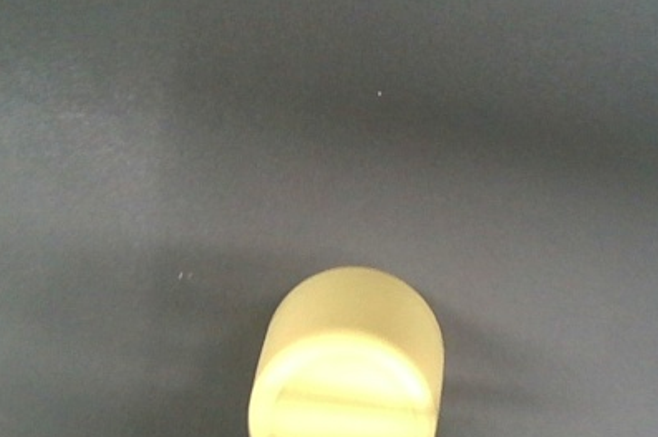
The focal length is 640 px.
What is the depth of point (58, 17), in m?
0.26
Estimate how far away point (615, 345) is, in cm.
26.7
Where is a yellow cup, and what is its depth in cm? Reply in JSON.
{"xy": [345, 394], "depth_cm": 18.6}
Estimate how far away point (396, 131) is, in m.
0.26
